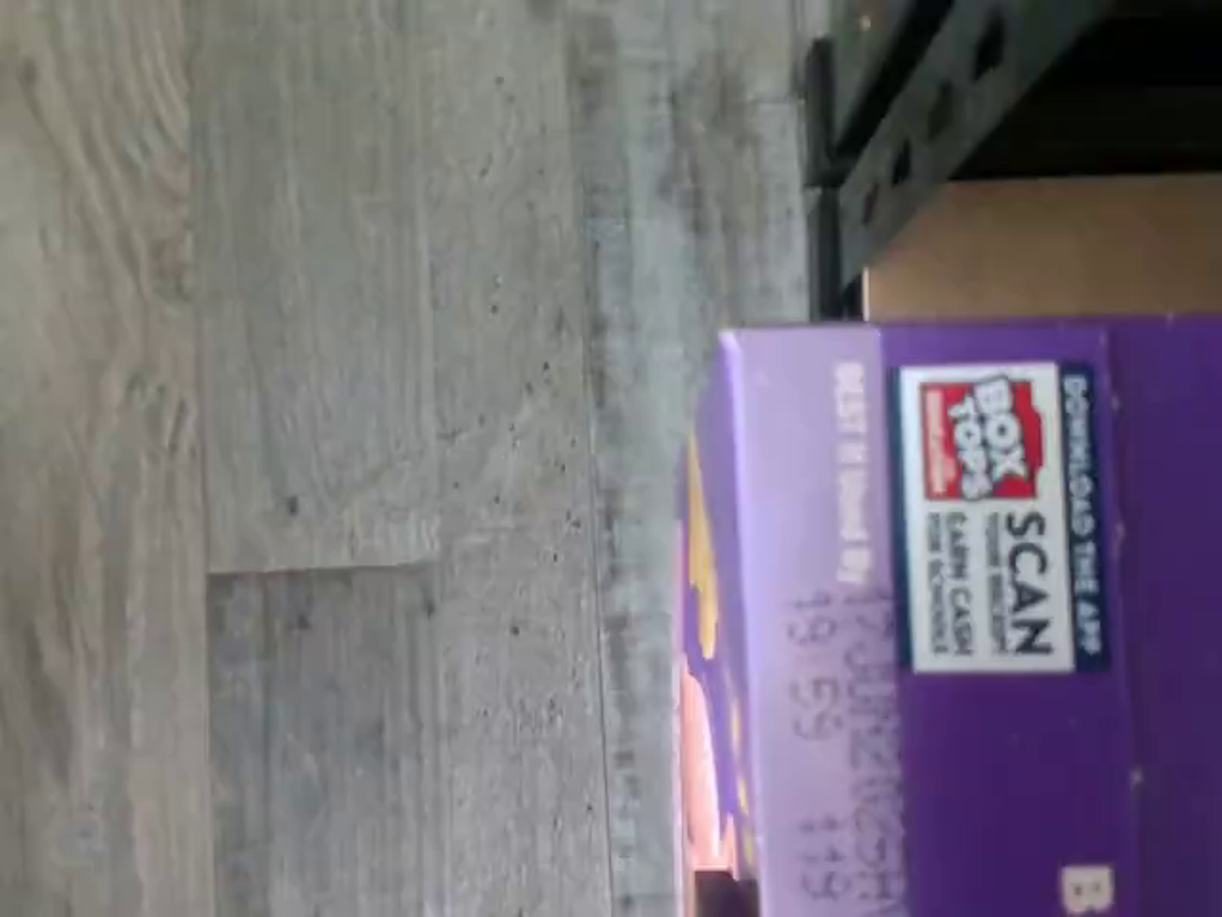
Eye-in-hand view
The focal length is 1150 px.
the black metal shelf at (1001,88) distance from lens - 22.5 centimeters.
